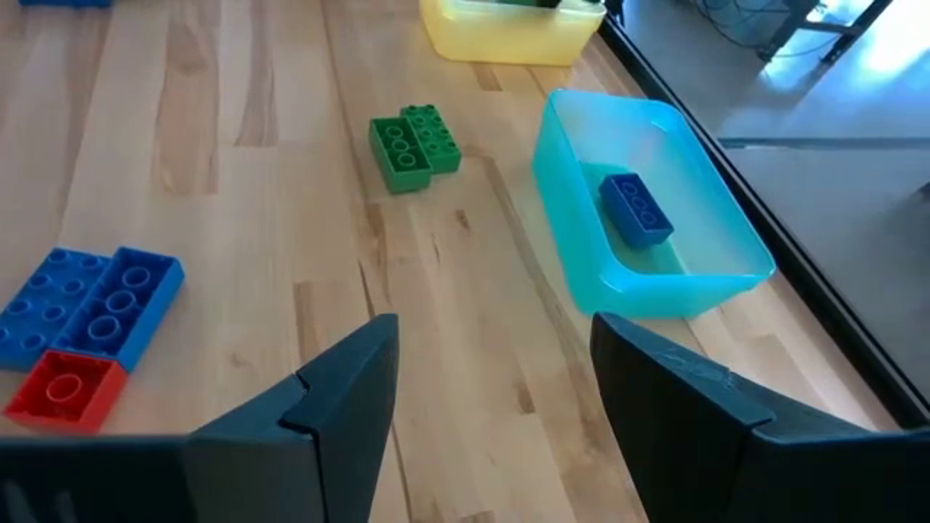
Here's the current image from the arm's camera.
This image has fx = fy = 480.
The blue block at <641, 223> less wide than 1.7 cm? no
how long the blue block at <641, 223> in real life 6.8 cm
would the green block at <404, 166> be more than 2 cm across yes
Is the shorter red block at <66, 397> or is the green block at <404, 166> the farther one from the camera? the green block
